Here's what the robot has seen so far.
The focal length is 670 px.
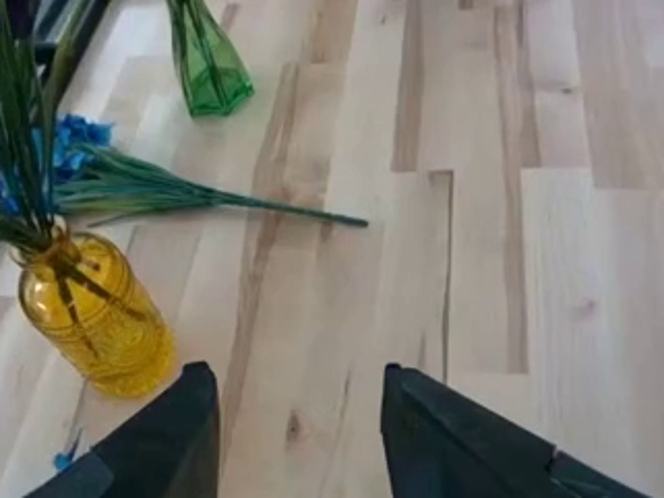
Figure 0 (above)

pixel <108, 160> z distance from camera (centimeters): 50.9
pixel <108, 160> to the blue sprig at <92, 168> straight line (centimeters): 1.5
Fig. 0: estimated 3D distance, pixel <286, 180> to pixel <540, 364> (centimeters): 22.1
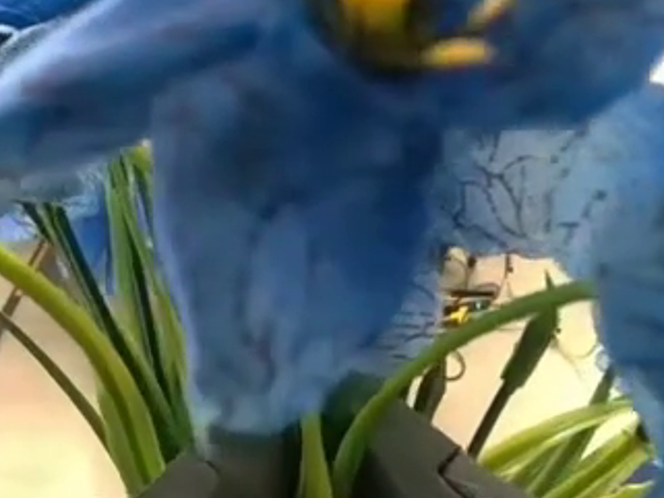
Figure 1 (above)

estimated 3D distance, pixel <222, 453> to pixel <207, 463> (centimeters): 0.3
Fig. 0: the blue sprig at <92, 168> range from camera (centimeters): 51.0
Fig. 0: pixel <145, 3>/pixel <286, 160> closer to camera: pixel <286, 160>
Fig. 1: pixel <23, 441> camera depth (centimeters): 200.5
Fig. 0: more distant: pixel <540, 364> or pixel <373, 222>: pixel <373, 222>
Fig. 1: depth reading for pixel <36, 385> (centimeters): 235.5
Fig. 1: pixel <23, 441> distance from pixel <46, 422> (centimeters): 11.9
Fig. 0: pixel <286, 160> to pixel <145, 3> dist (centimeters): 30.1
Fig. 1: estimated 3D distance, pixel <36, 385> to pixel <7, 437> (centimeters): 34.4
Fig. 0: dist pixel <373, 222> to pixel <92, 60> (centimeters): 36.1
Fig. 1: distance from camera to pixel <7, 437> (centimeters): 203.0
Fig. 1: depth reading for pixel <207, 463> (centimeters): 6.9
